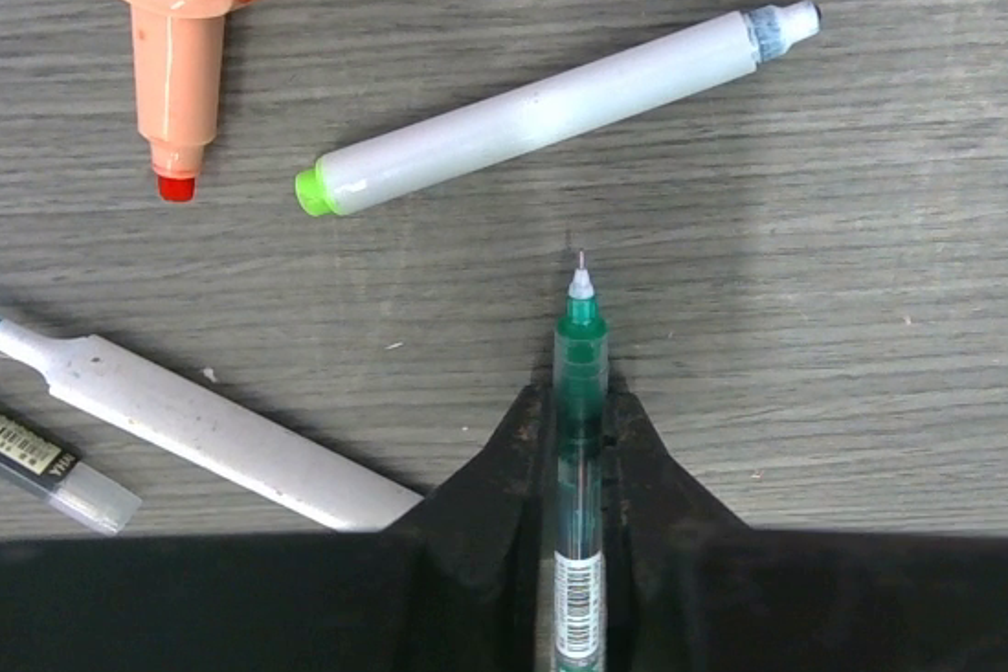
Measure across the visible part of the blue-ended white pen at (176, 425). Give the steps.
Physical span ≈ 1.3 cm
Endpoints: (165, 448), (197, 384)
Apparent span = √((197 − 165)² + (448 − 384)²) = 72 px
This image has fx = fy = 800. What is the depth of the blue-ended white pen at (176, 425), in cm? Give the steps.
Distance = focal length × physical span ÷ apparent span = 800 × 1.3 ÷ 72 = 14.4 cm
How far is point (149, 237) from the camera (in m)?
0.14
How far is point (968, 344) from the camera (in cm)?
14.2
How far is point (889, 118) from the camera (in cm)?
12.3
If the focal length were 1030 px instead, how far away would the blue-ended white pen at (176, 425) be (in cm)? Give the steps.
Distance = focal length × physical span ÷ apparent span = 1030 × 1.3 ÷ 72 = 18.6 cm
